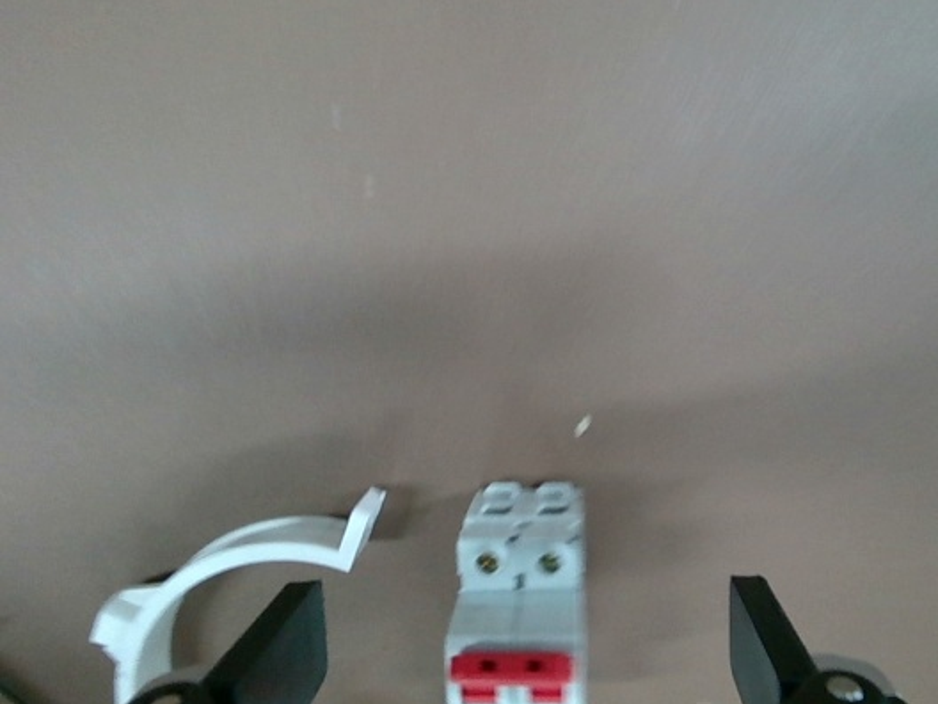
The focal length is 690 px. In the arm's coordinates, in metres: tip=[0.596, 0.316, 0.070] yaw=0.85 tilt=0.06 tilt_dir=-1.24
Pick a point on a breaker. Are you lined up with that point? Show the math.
Breaker: pixel (519, 623)
Going straight down, the gripper lands at: (537, 527)
Gap right in the picture ≈ -0.003 m
Gap up in the picture ≈ -0.018 m
Picture right, in the arm's axes = (cos(yaw), sin(yaw)) = (cos(0.85), sin(0.85)) = (0.660, 0.751)
Picture up, in the arm's axes = (-sin(yaw), cos(yaw)) = (-0.751, 0.660)
Move = gap right × picture right + gap up × picture up = -0.003 × (0.660, 0.751) + (-0.018) × (-0.751, 0.660) = (0.012, -0.014) m
New position = tip + move = (0.596, 0.316) + (0.012, -0.014) = (0.608, 0.302) m
Distance to move = √(0.012² + (-0.014)²) = 0.018 m
Lined up (within 0.02 m)? 0.018 < 0.02, so yes
